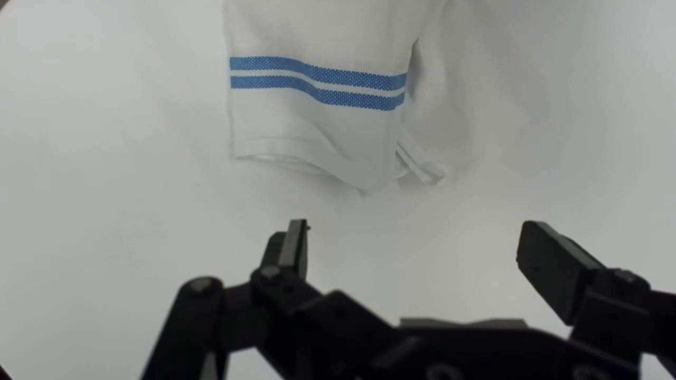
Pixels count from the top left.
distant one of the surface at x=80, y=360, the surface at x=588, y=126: the surface at x=80, y=360
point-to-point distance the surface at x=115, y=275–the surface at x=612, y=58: 52.1 cm
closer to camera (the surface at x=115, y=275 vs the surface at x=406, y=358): the surface at x=406, y=358
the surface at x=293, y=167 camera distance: 36.2 cm
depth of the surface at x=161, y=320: 46.9 cm
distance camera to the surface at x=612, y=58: 29.5 cm
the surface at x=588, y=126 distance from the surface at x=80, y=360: 64.4 cm
